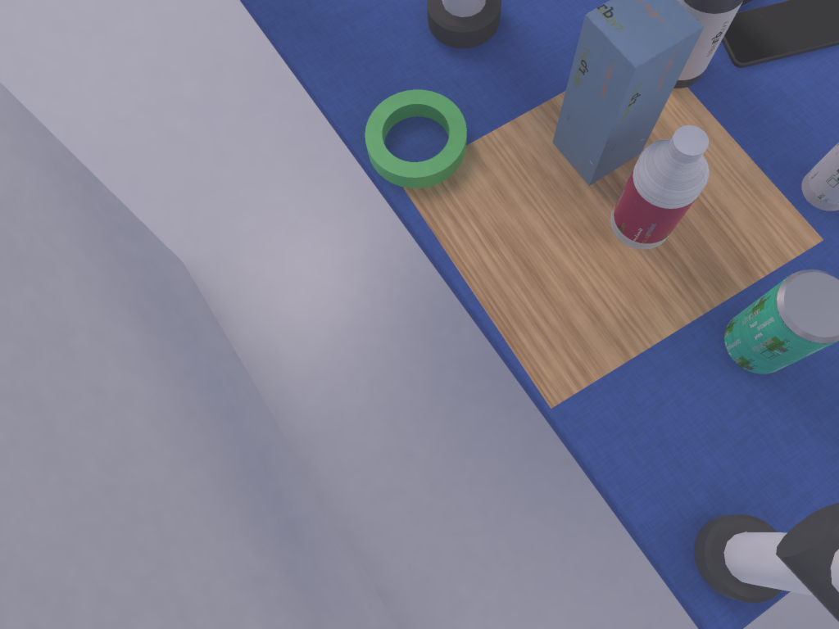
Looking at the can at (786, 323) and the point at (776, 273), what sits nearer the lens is the can at (786, 323).
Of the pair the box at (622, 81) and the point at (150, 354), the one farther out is the point at (150, 354).
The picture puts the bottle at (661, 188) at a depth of 594 millimetres.
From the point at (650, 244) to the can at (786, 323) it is 175 millimetres.
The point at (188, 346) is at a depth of 1111 millimetres.
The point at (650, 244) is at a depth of 689 millimetres.
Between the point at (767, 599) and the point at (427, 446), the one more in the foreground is the point at (767, 599).
